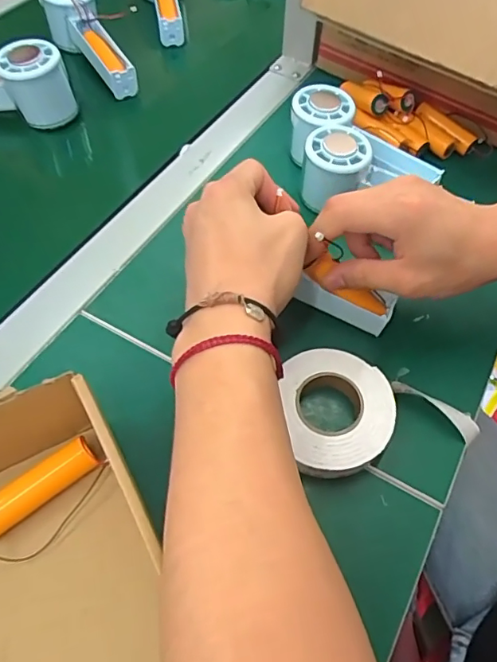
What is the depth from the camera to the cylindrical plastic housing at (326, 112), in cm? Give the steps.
Edges: (302, 87), (302, 165)
Physical span across the view: about 7.4 cm
Apparent span = 165 - 87 = 78 px
Focal length: about 510 px
Depth = focal length * physical span / apparent span = 510 * 7.4 / 78 = 48.4 cm
